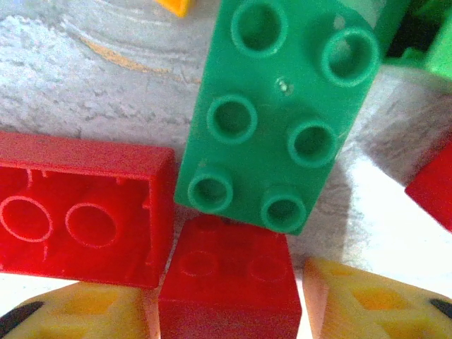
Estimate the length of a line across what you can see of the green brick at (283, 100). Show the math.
Physical size ≈ 3.0 cm
Edge pixels: (202, 79), (354, 119)
Apparent size = √((354 − 202)² + (119 − 79)²) = 157 px
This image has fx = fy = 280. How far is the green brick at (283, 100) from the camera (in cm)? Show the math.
Depth = focal length × physical size / apparent size = 280 × 3.0 / 157 = 5.4 cm
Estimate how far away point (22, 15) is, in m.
0.068
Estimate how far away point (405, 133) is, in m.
0.074
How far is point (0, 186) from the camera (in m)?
0.070
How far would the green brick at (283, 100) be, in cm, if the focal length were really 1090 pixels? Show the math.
Depth = focal length × physical size / apparent size = 1090 × 3.0 / 157 = 20.8 cm
